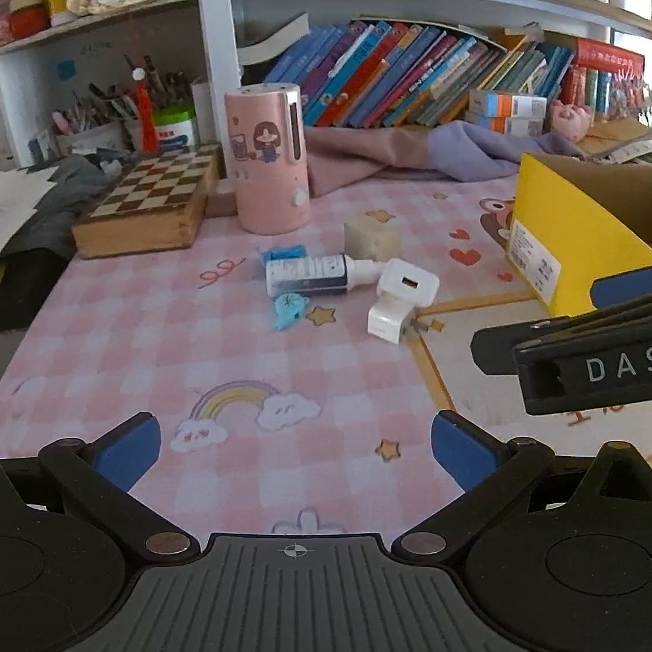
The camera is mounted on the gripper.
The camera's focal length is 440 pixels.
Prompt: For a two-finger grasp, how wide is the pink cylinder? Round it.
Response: 8 centimetres

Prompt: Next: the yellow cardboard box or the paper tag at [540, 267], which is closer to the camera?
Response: the yellow cardboard box

